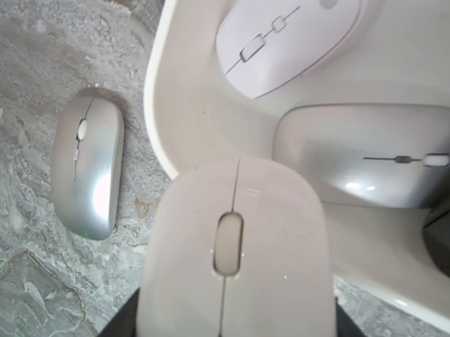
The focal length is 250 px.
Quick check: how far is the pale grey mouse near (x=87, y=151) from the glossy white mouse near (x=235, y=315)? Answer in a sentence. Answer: The pale grey mouse near (x=87, y=151) and the glossy white mouse near (x=235, y=315) are 0.170 m apart.
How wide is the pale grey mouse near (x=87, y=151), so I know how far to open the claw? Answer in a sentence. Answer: The breadth of the pale grey mouse near (x=87, y=151) is about 0.057 m.
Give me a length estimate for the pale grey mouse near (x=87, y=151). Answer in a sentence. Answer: Based on the photo, the length of the pale grey mouse near (x=87, y=151) is estimated at 0.106 m.
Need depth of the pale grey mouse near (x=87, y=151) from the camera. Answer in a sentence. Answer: The camera's distance to the pale grey mouse near (x=87, y=151) comes out to 0.187 m.
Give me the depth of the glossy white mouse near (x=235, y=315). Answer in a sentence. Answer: Seen from the camera, the glossy white mouse near (x=235, y=315) lies at a depth of 0.060 m.
